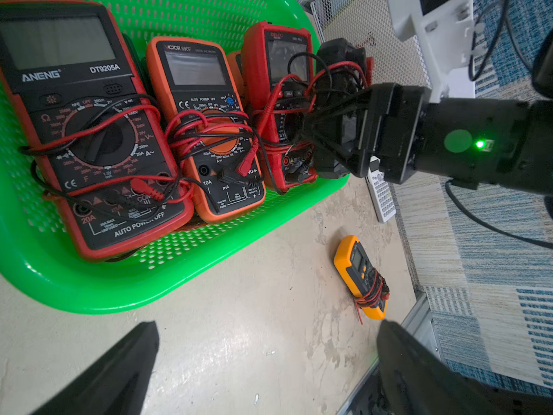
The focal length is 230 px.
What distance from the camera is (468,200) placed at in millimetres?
557

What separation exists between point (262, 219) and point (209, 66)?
15.0cm

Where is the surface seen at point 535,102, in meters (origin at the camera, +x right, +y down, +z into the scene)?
(0.162, -0.062, 0.149)

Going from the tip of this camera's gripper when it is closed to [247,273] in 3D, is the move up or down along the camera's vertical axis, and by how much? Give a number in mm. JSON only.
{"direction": "down", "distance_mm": 34}

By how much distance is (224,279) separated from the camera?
0.955ft

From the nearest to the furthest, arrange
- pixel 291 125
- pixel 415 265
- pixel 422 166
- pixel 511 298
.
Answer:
1. pixel 422 166
2. pixel 291 125
3. pixel 511 298
4. pixel 415 265

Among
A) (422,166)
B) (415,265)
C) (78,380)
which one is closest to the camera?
(78,380)

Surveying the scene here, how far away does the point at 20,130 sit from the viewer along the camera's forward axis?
154 mm

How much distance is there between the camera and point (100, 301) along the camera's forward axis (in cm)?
13.6

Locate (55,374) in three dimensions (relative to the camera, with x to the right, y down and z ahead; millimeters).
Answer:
(-179, 127, 185)

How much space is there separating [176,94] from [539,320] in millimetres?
774

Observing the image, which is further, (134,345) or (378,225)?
(378,225)

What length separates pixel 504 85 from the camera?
47.1 cm

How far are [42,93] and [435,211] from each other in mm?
732

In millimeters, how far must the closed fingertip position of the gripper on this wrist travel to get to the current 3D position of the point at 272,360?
264

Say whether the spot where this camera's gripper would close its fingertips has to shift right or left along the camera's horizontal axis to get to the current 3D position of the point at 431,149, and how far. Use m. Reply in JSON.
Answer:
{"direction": "right", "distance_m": 0.120}

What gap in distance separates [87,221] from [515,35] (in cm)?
70.8

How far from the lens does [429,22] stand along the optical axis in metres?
0.173

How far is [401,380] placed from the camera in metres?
0.085

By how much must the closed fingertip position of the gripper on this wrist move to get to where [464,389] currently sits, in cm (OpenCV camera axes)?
(5.3, -0.3, -3.2)

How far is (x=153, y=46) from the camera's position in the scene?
0.647ft

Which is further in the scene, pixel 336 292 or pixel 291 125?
pixel 336 292

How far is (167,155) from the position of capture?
189 millimetres

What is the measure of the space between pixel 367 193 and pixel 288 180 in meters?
0.342

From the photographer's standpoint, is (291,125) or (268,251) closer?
(291,125)

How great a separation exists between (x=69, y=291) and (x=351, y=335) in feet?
1.413

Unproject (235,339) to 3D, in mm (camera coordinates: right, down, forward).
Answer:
(-51, 152, 288)
